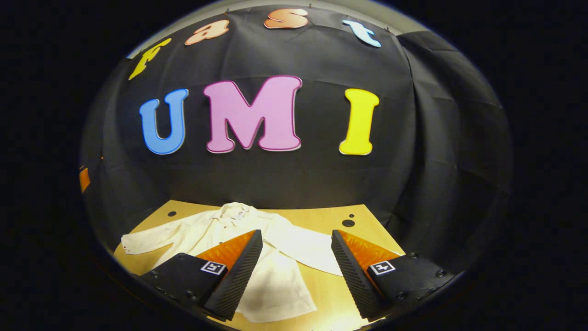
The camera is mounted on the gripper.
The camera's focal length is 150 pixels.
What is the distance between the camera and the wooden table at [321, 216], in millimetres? Somewhere near 618 mm.
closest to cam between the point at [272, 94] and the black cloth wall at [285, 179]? The point at [272, 94] is closer to the camera.
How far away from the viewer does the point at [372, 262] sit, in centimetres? Its depth is about 7 cm.
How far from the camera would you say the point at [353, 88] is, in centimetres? Roughly 46 cm from the viewpoint.
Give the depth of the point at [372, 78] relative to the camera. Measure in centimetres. Maybe 45 cm.
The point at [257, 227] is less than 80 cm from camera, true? Yes.
